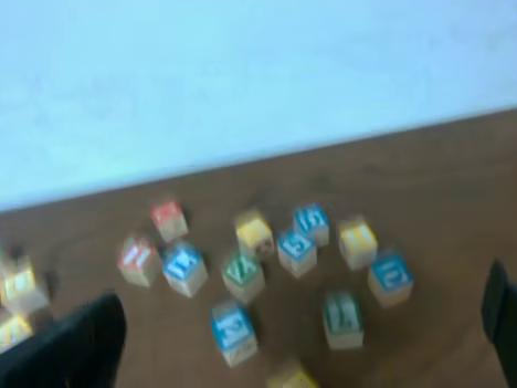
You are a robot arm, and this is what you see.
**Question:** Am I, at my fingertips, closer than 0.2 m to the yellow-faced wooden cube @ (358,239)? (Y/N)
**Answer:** N

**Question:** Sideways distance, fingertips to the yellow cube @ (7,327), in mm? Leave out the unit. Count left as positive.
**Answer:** 263

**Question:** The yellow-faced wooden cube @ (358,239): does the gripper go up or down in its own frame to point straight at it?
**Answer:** down

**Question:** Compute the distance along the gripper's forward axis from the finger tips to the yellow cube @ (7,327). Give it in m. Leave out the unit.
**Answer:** 0.166

